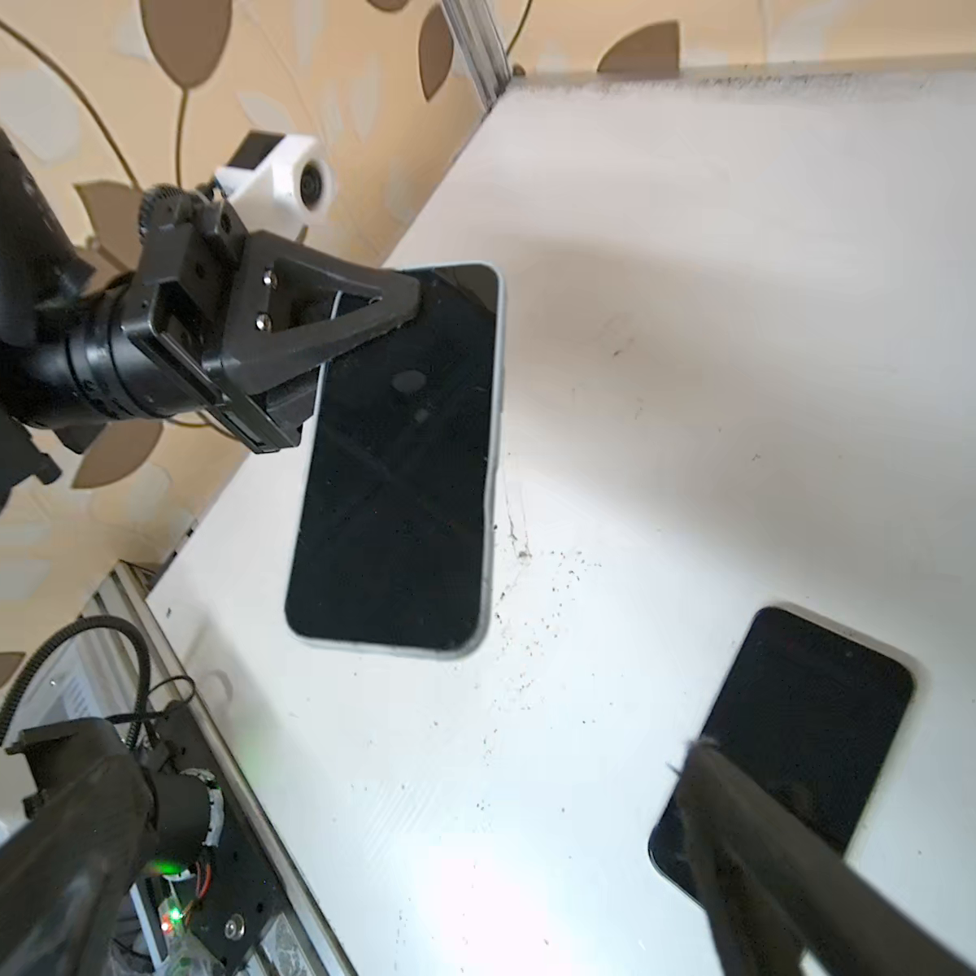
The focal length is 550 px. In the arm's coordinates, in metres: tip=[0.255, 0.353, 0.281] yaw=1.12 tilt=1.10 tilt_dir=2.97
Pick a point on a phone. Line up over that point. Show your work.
Phone: pixel (392, 557)
Where the gripper would land: (647, 822)
Offset right in the picture ~ -0.037 m
Offset up in the picture ~ 0.071 m
Picture right, in the arm's axes = (cos(yaw), sin(yaw)) = (cos(1.12), sin(1.12)) = (0.436, 0.900)
Picture up, in the arm's axes = (-sin(yaw), cos(yaw)) = (-0.900, 0.436)
Move = offset right * picture right + offset up * picture up = -0.037 * (0.436, 0.900) + 0.071 * (-0.900, 0.436) = (-0.080, -0.002) m
Target = tip + move = (0.255, 0.353) + (-0.080, -0.002) = (0.175, 0.351) m
Distance to move = sqrt((-0.080)**2 + (-0.002)**2) = 0.080 m
Lined up before moving (within 0.02 m)? 0.080 >= 0.02, so no
